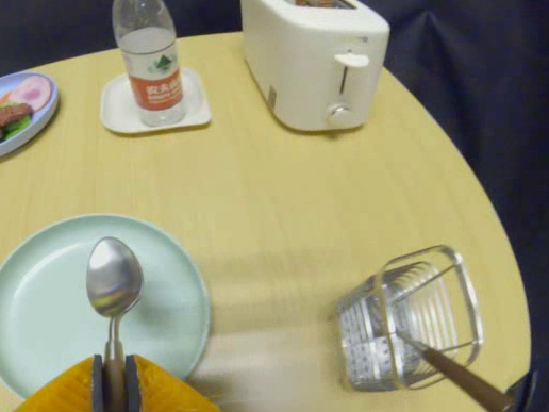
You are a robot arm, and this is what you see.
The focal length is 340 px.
pixel column 298, row 121 further from lens than pixel column 112, row 245
[A] No
[B] Yes
B
For my depth test, please say which of pixel column 289, row 397 and pixel column 312, row 50 is the farther object.
[A] pixel column 312, row 50
[B] pixel column 289, row 397
A
Please tell me the depth of pixel column 223, row 400 as seen from the camera.
[A] 101.4 centimeters
[B] 23.5 centimeters
[C] 48.8 centimeters
[D] 210.7 centimeters
B
